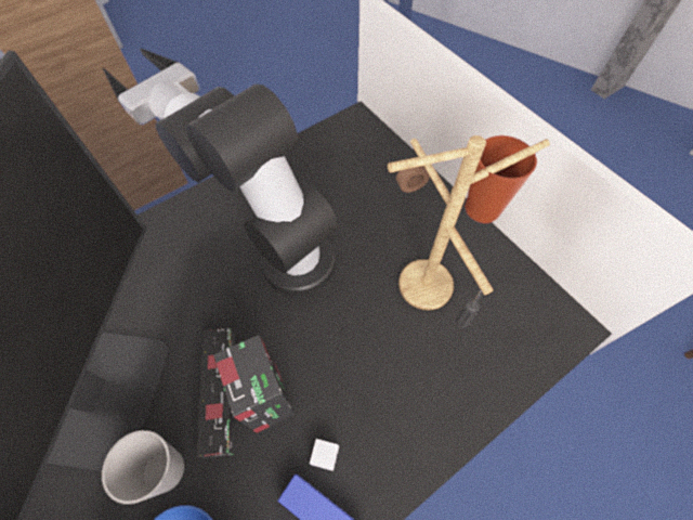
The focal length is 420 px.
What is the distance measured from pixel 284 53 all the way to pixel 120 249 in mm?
2122

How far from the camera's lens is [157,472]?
26.25 inches

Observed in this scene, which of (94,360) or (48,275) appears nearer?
(48,275)

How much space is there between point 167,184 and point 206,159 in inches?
57.09

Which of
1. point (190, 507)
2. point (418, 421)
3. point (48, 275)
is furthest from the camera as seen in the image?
point (418, 421)

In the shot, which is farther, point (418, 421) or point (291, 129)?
point (418, 421)

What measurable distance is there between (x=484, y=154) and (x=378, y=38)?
0.449m

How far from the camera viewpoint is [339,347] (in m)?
0.768

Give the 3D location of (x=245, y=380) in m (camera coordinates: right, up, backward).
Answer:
(-0.137, -0.164, -0.577)

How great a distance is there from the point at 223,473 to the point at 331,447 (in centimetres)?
17.8

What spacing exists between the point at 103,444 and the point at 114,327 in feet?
0.674

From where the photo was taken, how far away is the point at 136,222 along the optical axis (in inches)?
29.76

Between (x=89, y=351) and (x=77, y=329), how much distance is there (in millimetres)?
51

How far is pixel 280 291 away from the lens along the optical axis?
812 mm

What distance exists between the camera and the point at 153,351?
75.6 centimetres

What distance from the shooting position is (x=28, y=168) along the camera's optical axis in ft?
1.685

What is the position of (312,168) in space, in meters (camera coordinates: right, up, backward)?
(-0.078, 0.210, -0.974)

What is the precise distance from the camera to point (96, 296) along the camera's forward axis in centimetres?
66.8

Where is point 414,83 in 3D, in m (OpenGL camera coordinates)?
(0.139, 0.362, -0.873)

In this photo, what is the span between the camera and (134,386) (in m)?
0.726

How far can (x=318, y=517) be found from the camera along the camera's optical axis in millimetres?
606

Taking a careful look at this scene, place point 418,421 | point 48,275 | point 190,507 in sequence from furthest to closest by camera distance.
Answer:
point 418,421
point 190,507
point 48,275
